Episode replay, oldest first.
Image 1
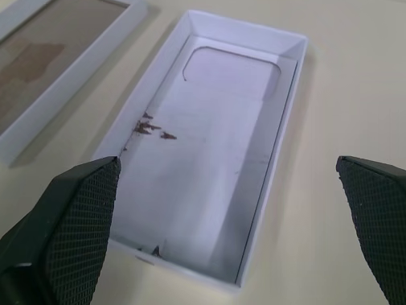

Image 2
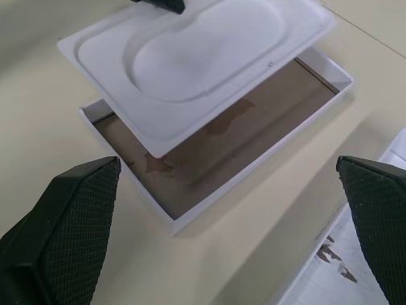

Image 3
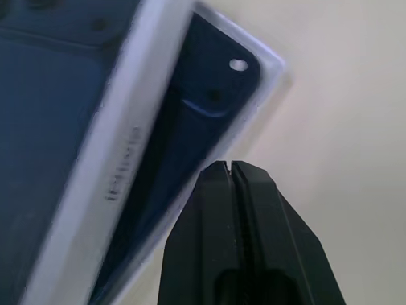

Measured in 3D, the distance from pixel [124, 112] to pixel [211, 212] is 1.6 in.
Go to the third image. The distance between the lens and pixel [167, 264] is 2.4 in.
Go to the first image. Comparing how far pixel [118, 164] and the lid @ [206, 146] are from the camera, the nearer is pixel [118, 164].
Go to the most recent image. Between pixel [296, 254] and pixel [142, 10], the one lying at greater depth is pixel [142, 10].
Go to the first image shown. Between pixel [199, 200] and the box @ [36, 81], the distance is 5.9 in.
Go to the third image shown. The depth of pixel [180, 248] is 2.5 in.
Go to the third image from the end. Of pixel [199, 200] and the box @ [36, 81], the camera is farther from the box @ [36, 81].
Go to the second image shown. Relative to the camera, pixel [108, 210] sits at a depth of 3.5 in.
